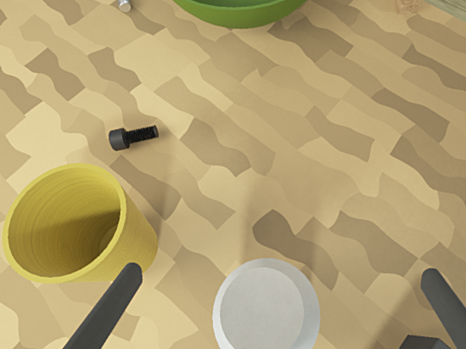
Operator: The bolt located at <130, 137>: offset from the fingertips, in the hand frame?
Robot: Left: 12.9 cm, up: 1.1 cm, forward: 18.3 cm.
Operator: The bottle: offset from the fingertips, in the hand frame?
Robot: Left: 0.5 cm, down: 1.0 cm, back: 0.5 cm.
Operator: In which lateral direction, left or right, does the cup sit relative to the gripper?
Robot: Left.
